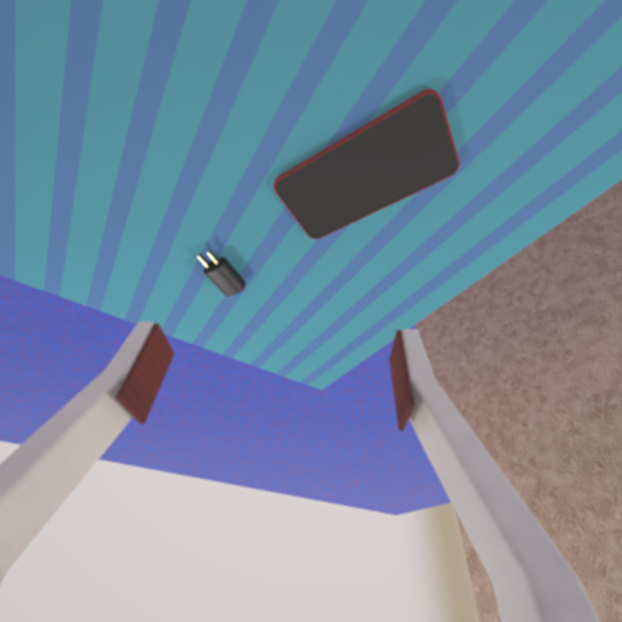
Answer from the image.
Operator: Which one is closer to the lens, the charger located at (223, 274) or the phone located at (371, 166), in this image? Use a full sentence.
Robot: The charger located at (223, 274) and the phone located at (371, 166) differ in depth, and the closer of them is the phone.
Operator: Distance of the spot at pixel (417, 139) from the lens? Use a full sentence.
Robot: The depth of the spot at pixel (417, 139) is 9.7 inches.
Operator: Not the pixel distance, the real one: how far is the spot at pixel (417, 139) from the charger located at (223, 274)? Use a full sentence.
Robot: Taking depth into account, the spot at pixel (417, 139) and the charger located at (223, 274) are 9.1 inches apart.
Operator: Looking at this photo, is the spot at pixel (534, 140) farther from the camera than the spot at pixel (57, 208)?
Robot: no
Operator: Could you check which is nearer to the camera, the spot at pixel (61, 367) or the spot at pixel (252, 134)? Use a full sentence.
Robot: Between the spot at pixel (252, 134) and the spot at pixel (61, 367), the nearer to the camera turns out to be the spot at pixel (252, 134).
